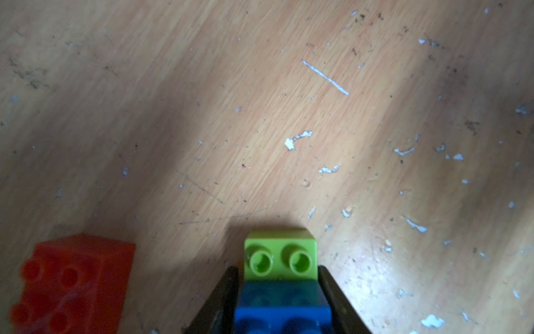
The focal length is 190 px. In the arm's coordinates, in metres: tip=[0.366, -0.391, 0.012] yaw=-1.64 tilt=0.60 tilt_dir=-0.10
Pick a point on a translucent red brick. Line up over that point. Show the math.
Translucent red brick: at (72, 286)
Spot straight below the gripper: (273, 274)
Error right in the image: about -0.082 m
Error up in the image: about 0.003 m
Image right, in the arm's axes = (cos(yaw), sin(yaw)) = (cos(-1.64), sin(-1.64)) = (-0.069, -0.998)
Image up, in the arm's axes = (-sin(yaw), cos(yaw)) = (0.998, -0.069)
Move = error right * image right + error up * image up = -0.082 * (-0.069, -0.998) + 0.003 * (0.998, -0.069) = (0.009, 0.082) m
Target = tip + move = (0.366, -0.391) + (0.009, 0.082) = (0.375, -0.309) m
Length of the move = sqrt(0.009^2 + 0.082^2) = 0.082 m
Lined up before moving (within 0.02 m)? 0.082 >= 0.02, so no
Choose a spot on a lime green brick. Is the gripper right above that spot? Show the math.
Lime green brick: at (280, 257)
Spot straight below the gripper: (273, 274)
Error right in the image: about 0.003 m
Error up in the image: about 0.014 m
Image right, in the arm's axes = (cos(yaw), sin(yaw)) = (cos(-1.64), sin(-1.64)) = (-0.069, -0.998)
Image up, in the arm's axes = (-sin(yaw), cos(yaw)) = (0.998, -0.069)
Move = error right * image right + error up * image up = 0.003 * (-0.069, -0.998) + 0.014 * (0.998, -0.069) = (0.014, -0.004) m
Target = tip + move = (0.366, -0.391) + (0.014, -0.004) = (0.380, -0.395) m
Length of the move = sqrt(0.014^2 + (-0.004)^2) = 0.015 m
Lined up (within 0.02 m)? 0.015 < 0.02, so yes
